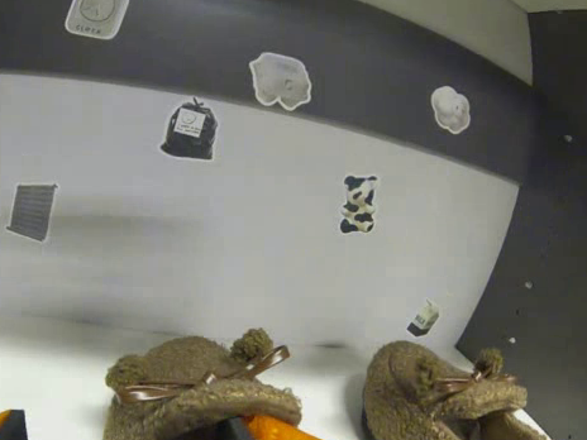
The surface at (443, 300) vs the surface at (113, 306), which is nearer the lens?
surface at (113, 306)
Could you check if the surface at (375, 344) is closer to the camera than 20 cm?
No.
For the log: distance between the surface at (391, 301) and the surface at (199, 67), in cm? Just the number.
28.8
